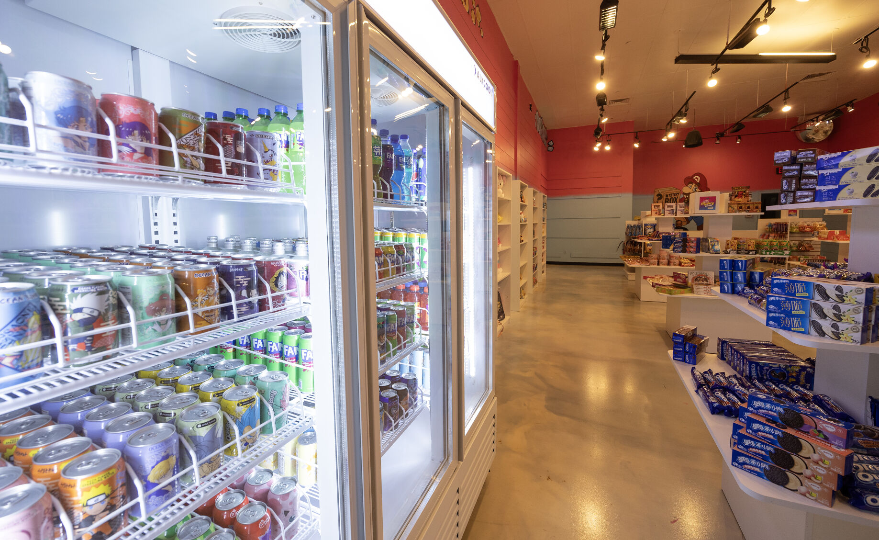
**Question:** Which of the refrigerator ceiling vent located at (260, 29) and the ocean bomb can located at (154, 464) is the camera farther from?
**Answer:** refrigerator ceiling vent

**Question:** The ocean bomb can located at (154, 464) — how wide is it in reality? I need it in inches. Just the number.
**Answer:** 2.7

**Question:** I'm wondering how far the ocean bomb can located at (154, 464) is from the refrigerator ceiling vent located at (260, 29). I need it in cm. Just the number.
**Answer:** 65.7

